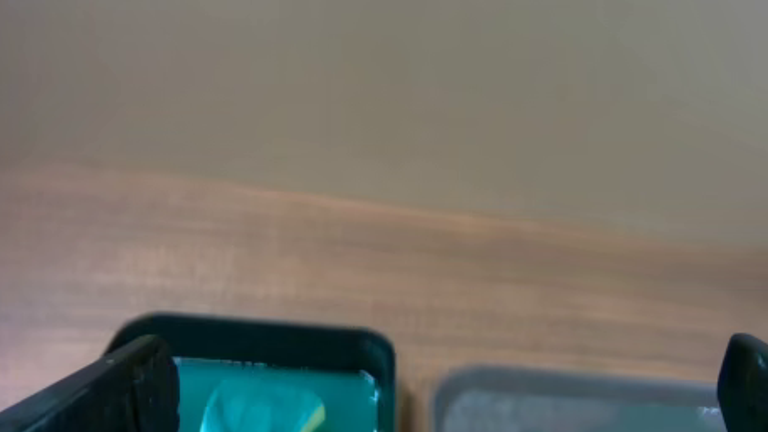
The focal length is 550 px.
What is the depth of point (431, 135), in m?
0.624
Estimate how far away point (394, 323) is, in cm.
47.5
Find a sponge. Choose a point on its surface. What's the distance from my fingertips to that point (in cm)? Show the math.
Where the fingertips would meet: pixel (444, 365), depth ≈ 9.5 cm
Sponge: pixel (264, 416), depth ≈ 32.9 cm
Ahead = object depth - fingertip depth = 32.9 - 9.5 = 23.4 cm
Right of the fingertips ≈ -11.1 cm
Down from the fingertips ≈ 11.4 cm
Total distance = √(ahead² + right² + down²) = √(23.4² + (-11.1)² + 11.4²) = 28.3 cm
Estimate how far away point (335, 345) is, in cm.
39.8
